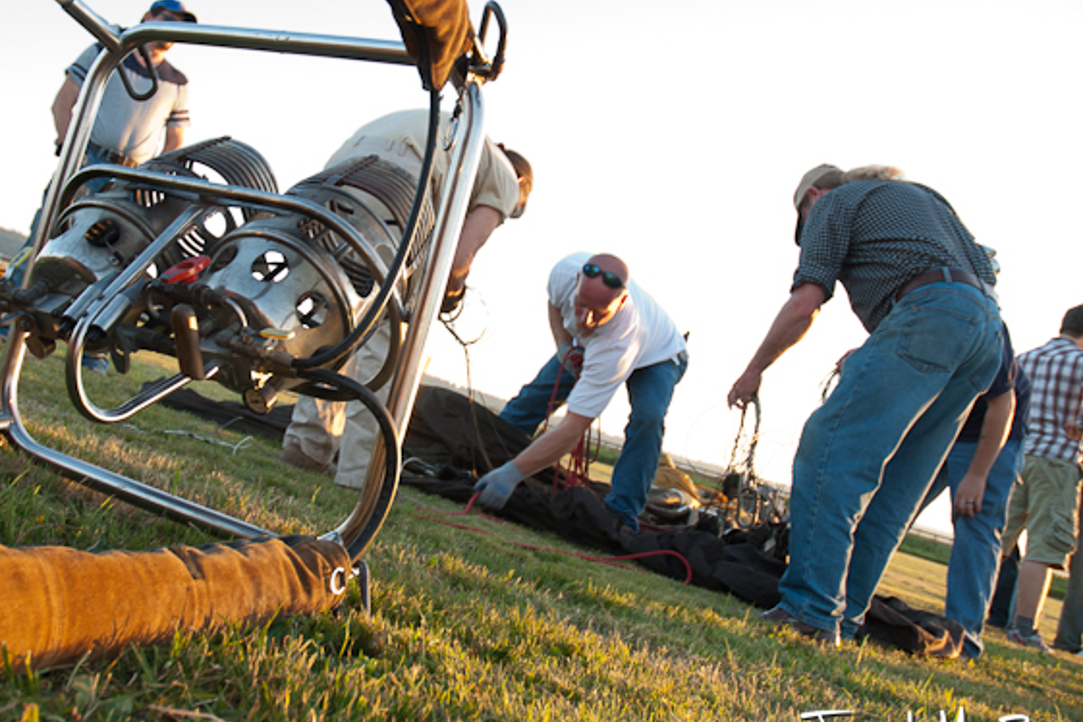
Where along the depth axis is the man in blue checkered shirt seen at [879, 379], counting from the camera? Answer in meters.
about 2.74 m
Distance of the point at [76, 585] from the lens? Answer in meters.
about 1.16 m
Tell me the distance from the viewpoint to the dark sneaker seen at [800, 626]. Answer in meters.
about 2.75 m
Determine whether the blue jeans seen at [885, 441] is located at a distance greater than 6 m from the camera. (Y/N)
N
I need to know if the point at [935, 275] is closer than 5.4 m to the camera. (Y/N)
Y
